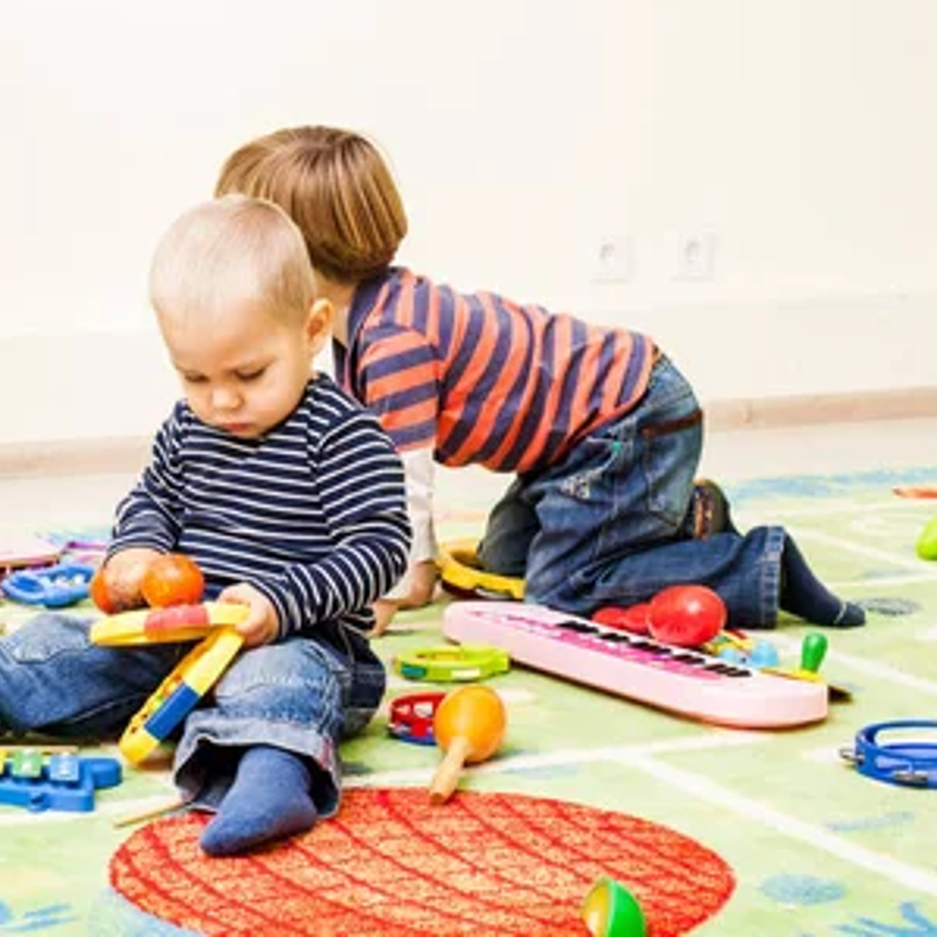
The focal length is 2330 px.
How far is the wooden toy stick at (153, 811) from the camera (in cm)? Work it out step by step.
Edge pixels: (112, 824), (187, 802)
True span ≈ 5.6 cm
Span in the image = √((187 - 112)² + (824 - 802)²) = 78 px
Depth = focal length · true span / span in the image = 2330 · 5.6 / 78 = 167.3 cm
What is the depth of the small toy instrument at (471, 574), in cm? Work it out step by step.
Edge pixels: (439, 574), (525, 581)
True span ≈ 9.0 cm
Span in the image = √((525 - 439)² + (581 - 574)²) = 86 px
Depth = focal length · true span / span in the image = 2330 · 9.0 / 86 = 243.8 cm
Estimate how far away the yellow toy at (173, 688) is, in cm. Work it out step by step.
Edge pixels: (151, 608), (150, 763)
True span ≈ 11.6 cm
Span in the image = √((151 - 150)² + (763 - 608)²) = 155 px
Depth = focal length · true span / span in the image = 2330 · 11.6 / 155 = 174.4 cm
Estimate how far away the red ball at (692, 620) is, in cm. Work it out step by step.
Edge pixels: (648, 617), (727, 617)
True span ≈ 7.3 cm
Span in the image = 727 - 648 = 79 px
Depth = focal length · true span / span in the image = 2330 · 7.3 / 79 = 215.3 cm
